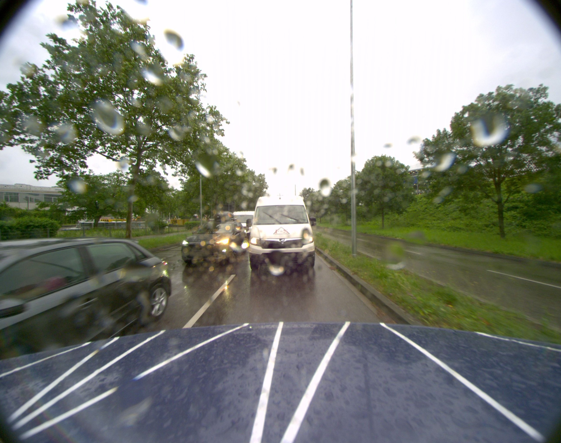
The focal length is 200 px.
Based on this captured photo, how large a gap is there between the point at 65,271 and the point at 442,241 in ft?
54.8

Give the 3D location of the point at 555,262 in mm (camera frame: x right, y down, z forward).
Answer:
(10093, 1439, 7267)

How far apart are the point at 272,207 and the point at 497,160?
1227 centimetres

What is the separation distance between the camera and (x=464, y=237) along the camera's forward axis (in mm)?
14509

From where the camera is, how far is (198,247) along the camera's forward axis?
6618 mm

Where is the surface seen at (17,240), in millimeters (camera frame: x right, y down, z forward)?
(-18325, 1157, 13663)

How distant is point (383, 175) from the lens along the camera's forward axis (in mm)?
24464

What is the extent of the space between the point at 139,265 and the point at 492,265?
1367cm

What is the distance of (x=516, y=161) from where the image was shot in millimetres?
11860

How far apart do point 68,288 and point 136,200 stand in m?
17.7

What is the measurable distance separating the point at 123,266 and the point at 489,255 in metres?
13.8

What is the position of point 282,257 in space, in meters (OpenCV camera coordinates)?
(0.04, 0.92, 5.29)

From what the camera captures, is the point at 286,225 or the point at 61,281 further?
the point at 286,225

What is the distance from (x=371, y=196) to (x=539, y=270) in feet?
65.5

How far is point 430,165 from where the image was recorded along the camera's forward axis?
46.0ft

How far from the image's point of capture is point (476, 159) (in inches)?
432

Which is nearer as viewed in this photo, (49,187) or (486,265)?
(486,265)

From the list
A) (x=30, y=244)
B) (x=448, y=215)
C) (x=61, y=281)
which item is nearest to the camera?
(x=61, y=281)

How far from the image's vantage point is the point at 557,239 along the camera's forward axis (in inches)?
456

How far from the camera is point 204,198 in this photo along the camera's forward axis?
25791 mm

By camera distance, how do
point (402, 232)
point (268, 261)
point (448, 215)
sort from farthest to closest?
point (448, 215) → point (402, 232) → point (268, 261)

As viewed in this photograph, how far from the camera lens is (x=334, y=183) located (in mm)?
42980

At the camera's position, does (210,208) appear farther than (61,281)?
Yes
